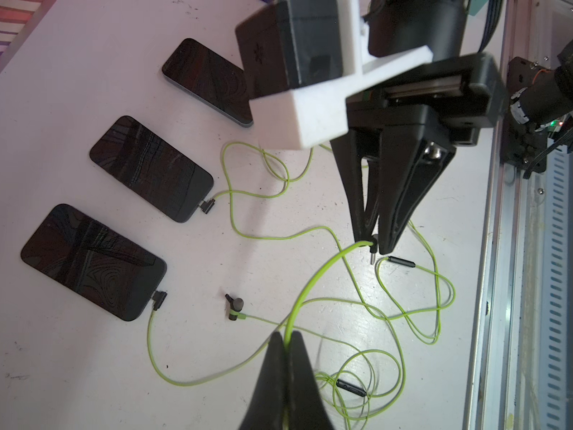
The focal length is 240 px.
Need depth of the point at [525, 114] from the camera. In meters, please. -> 0.378
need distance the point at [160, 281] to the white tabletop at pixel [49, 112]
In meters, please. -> 0.261
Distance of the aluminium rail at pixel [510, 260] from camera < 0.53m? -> Yes
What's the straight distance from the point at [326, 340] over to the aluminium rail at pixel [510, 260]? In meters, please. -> 0.286
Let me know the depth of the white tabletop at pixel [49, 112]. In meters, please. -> 0.309
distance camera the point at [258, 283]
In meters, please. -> 0.297
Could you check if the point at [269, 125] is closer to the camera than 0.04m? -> No
